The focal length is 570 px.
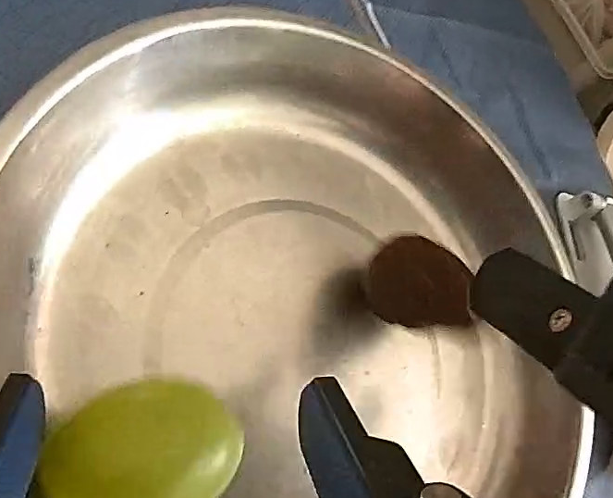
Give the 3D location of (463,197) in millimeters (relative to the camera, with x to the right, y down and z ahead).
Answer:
(65, -20, 225)

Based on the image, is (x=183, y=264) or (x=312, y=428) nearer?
(x=312, y=428)

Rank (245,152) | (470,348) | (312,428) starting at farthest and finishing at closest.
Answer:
(470,348), (245,152), (312,428)

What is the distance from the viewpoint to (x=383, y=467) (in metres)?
0.088

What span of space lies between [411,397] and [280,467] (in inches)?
2.26

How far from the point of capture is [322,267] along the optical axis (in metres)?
0.195

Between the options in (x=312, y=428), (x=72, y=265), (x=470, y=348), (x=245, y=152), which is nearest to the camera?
(x=312, y=428)

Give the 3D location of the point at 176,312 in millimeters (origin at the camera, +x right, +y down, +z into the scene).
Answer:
(-38, 19, 163)

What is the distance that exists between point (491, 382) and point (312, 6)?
17.7cm

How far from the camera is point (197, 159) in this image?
0.181 meters

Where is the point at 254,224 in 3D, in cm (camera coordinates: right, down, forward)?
(-1.7, -0.8, 18.7)

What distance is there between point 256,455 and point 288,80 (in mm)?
125

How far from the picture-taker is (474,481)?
0.196 m

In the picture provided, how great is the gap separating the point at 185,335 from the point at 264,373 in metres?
0.028

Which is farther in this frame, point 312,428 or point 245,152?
point 245,152

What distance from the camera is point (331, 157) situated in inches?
8.27

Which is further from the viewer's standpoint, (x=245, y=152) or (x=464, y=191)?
(x=464, y=191)

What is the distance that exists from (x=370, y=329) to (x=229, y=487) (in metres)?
0.073

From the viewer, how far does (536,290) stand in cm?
12.5

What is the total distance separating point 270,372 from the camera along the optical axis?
6.78 inches

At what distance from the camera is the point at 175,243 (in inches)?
6.68

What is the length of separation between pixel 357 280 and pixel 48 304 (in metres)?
0.106

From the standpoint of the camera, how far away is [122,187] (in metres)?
0.163
